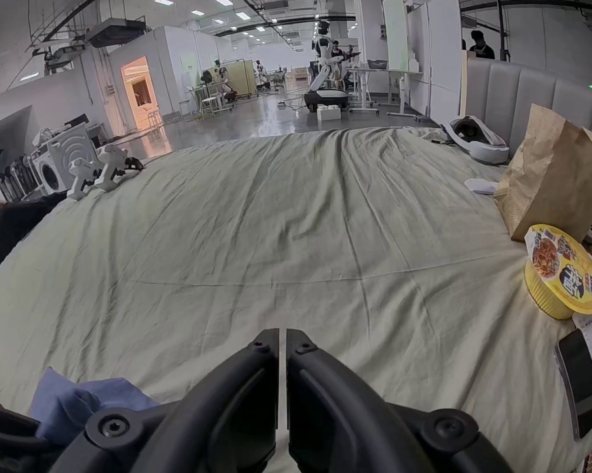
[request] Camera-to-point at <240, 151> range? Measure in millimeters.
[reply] 786 millimetres
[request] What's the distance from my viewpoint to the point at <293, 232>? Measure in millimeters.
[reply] 403 millimetres
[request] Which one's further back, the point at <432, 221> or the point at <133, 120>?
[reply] the point at <133, 120>
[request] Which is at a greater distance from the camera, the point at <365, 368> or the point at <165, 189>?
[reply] the point at <165, 189>
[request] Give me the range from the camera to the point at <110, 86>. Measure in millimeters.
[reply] 4489 millimetres
